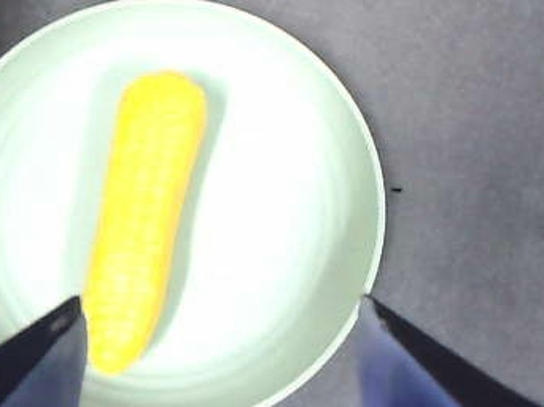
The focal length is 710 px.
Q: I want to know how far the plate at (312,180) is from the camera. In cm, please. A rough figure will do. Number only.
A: 34
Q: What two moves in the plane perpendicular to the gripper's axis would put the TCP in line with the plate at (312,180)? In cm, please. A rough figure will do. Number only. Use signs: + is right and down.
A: (4, 5)
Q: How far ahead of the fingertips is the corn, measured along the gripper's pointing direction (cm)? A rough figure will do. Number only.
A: 15
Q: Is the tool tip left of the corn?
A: no
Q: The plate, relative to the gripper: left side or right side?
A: right
